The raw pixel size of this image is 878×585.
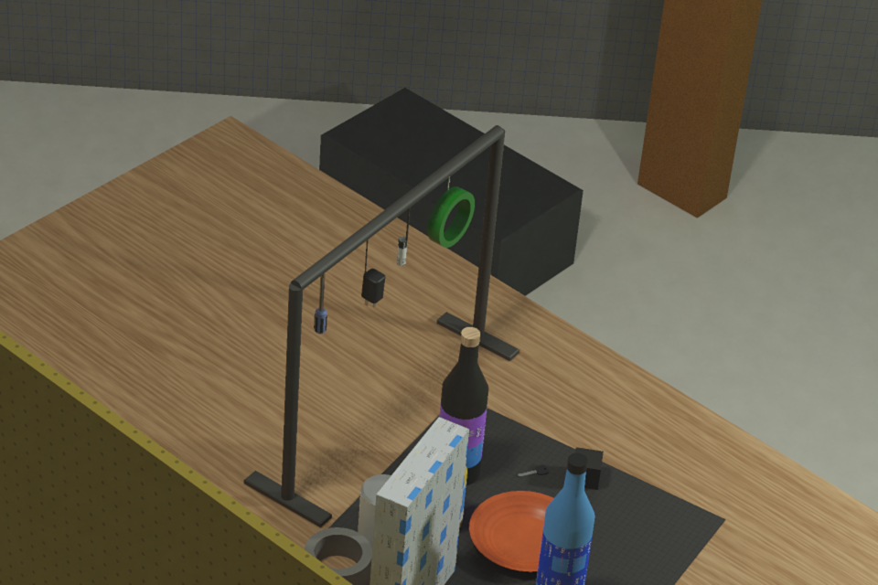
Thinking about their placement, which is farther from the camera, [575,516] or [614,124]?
[614,124]

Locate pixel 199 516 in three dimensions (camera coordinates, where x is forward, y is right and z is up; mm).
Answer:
(3489, -341, -320)

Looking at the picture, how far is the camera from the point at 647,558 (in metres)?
3.954

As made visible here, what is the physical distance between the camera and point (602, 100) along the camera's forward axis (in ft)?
21.364

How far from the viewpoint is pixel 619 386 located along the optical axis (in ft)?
14.044

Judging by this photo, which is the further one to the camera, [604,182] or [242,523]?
[604,182]

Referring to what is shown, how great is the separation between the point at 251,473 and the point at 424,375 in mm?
391

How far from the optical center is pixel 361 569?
3.828 m

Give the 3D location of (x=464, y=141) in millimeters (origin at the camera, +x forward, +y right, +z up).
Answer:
(6030, 62, 372)

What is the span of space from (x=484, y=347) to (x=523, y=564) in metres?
0.541

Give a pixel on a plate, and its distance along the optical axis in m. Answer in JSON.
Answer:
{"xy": [510, 528], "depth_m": 3.980}

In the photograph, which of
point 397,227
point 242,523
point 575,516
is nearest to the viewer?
point 242,523

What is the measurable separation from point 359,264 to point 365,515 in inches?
28.91

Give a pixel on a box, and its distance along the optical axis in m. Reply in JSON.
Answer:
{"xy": [422, 511], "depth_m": 3.641}

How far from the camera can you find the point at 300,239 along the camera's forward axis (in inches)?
178.81

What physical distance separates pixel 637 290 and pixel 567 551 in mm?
2300

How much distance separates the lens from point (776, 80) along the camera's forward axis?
254.48 inches

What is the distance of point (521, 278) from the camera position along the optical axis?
5888 mm

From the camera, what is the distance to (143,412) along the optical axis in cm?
414.5
